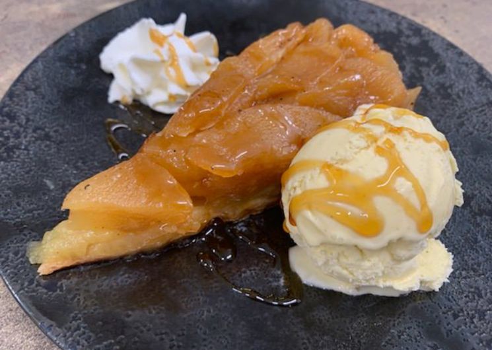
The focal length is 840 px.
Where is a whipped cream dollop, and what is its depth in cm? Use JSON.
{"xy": [158, 63], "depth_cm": 32.1}
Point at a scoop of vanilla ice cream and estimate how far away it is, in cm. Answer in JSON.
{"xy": [398, 230], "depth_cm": 25.0}
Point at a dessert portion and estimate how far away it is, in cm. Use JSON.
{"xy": [226, 142], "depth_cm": 27.2}
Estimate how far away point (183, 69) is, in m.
0.319
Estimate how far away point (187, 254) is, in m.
0.269
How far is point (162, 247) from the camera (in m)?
0.270
